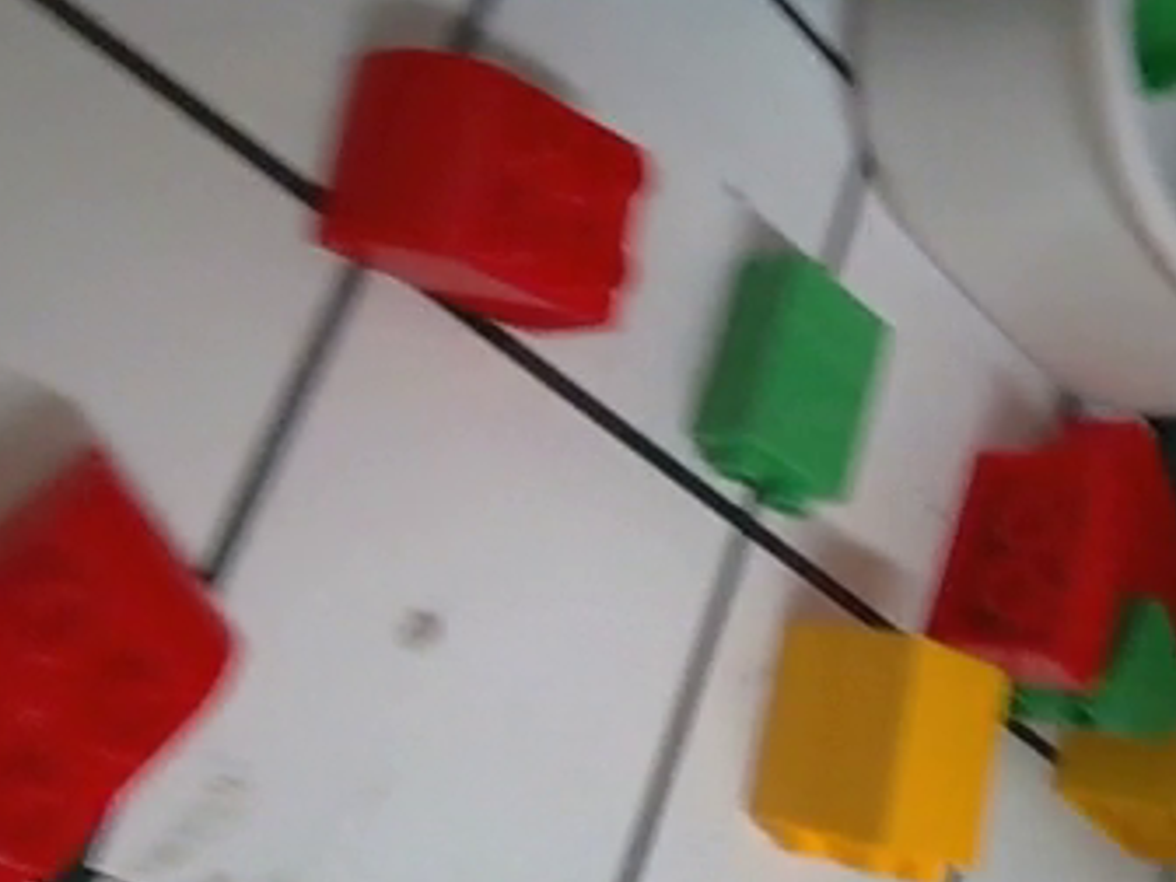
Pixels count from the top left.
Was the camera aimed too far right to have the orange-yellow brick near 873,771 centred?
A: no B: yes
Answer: A: no
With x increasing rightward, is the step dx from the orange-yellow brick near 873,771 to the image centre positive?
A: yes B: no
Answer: B: no
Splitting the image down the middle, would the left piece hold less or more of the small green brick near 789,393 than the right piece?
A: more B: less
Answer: B: less
